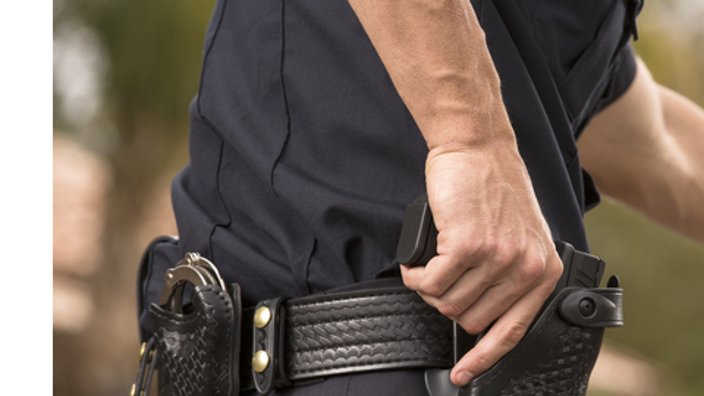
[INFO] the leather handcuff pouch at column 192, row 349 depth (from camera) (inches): 43.4
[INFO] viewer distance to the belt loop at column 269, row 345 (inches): 42.0
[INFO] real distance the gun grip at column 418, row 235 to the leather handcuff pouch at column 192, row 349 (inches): 8.2
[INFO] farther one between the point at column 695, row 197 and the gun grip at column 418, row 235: point at column 695, row 197
